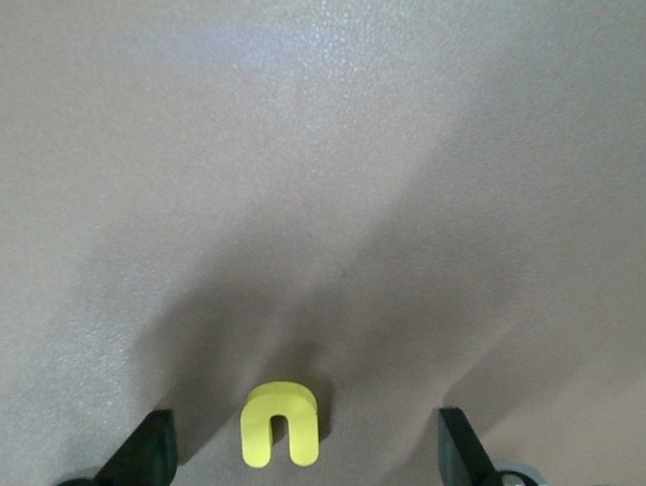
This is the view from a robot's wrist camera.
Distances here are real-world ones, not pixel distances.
Going straight from pixel (556, 139) to pixel (131, 29) covers 4.9 inches.
Judging by eye, pixel (556, 139) is 5.2 inches from the camera.
The camera sees pixel (377, 201) at a depth of 5.4 inches.
The z-distance from the camera to pixel (393, 255) is 5.5 inches.
Pixel (71, 449) is at a depth of 5.8 inches.
Measured point to point, pixel (559, 316) and pixel (377, 201) are 2.7 inches apart.
Between pixel (393, 255) and pixel (46, 367), the distance is 4.4 inches.
